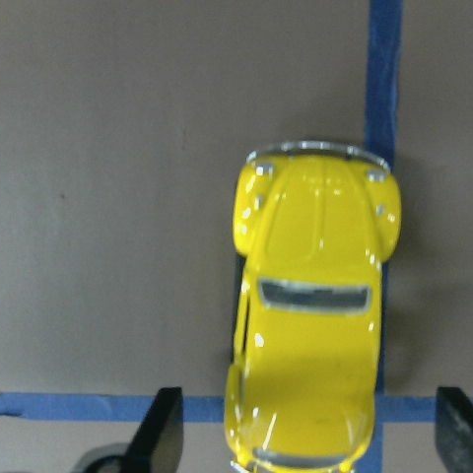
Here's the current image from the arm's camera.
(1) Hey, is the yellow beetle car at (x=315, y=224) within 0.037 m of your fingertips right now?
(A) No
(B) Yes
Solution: A
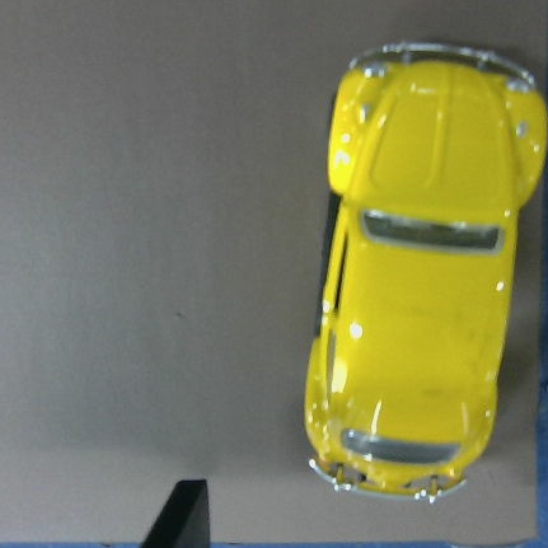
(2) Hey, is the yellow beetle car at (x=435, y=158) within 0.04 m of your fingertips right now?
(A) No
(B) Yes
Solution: A
